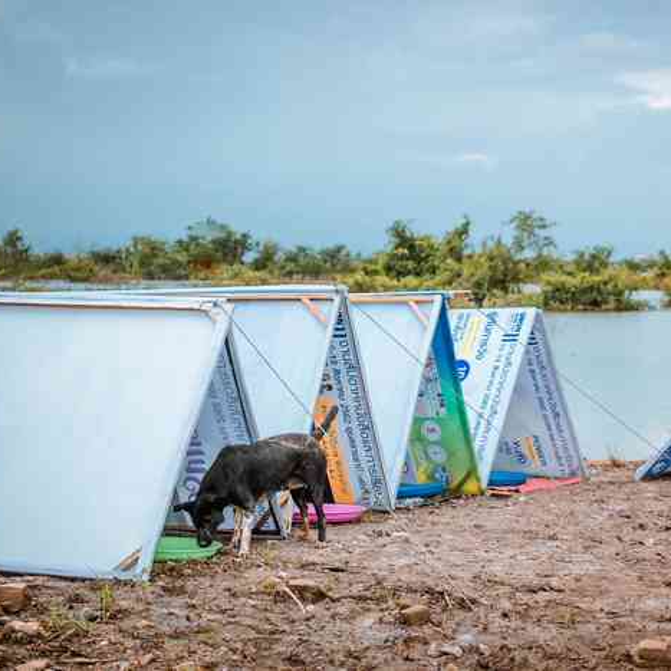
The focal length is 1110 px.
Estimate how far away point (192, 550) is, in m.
6.203
